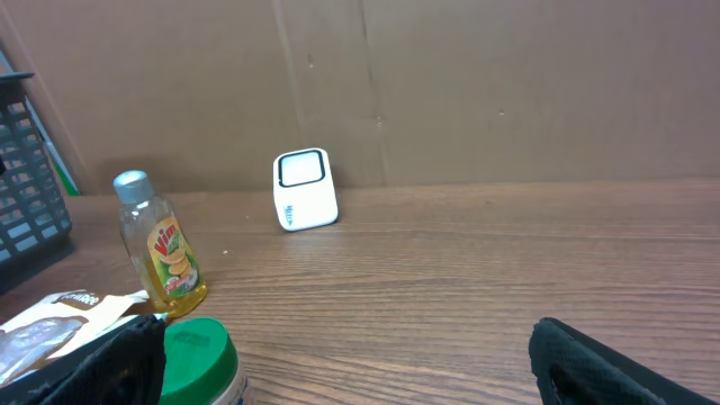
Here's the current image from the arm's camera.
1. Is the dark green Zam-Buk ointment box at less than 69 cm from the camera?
No dark green Zam-Buk ointment box in view.
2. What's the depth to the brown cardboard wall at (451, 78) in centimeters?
54.5
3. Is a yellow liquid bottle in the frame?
Yes.
